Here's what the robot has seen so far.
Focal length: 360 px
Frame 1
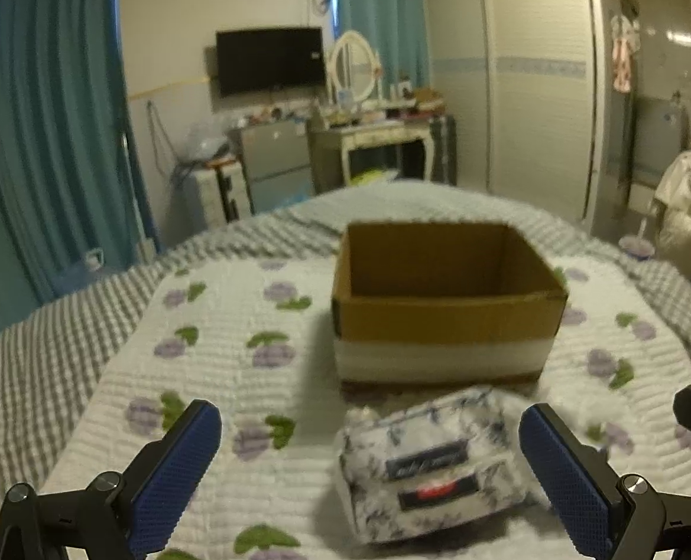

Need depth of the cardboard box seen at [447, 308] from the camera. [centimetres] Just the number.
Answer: 29.2
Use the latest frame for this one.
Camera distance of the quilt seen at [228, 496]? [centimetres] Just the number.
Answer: 26.2
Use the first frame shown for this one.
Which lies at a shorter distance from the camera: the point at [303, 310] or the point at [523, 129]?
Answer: point at [303, 310]
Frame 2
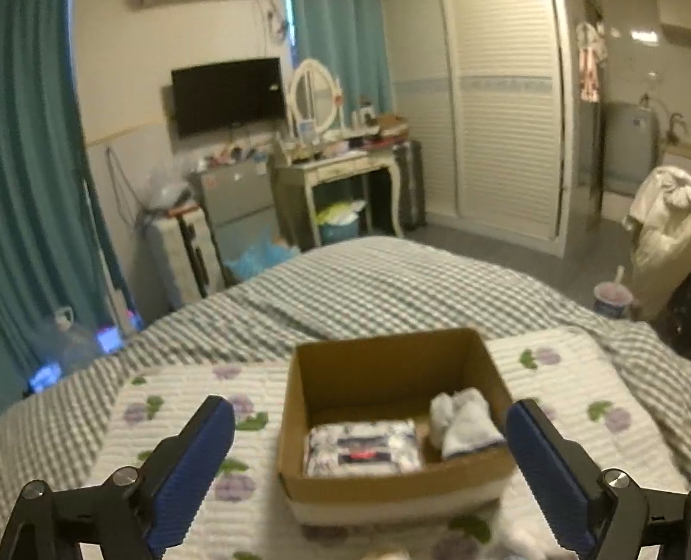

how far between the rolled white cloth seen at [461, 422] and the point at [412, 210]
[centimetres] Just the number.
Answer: 248.9
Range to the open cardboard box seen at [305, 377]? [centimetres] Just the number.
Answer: 43.4
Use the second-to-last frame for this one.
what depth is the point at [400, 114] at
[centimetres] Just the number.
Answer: 230.6
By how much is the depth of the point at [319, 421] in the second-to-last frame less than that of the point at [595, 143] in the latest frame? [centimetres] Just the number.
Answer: 193.6
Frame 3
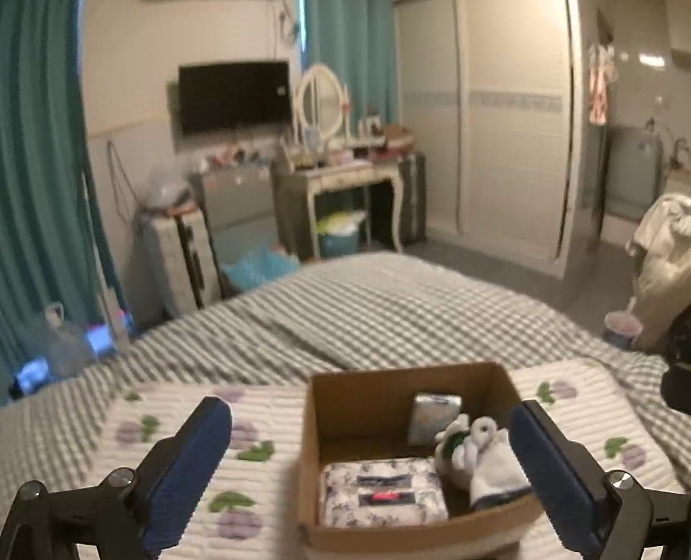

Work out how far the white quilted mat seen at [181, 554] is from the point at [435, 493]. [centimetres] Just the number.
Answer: 27.2
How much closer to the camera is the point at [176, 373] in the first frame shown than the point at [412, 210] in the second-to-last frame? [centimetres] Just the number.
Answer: 230.9
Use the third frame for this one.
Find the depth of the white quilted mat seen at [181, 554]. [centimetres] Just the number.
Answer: 27.1
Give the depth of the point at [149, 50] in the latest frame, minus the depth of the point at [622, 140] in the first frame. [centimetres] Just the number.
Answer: -51.6
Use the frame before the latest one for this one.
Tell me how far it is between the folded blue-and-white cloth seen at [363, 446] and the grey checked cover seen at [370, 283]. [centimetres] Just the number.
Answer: 40.5
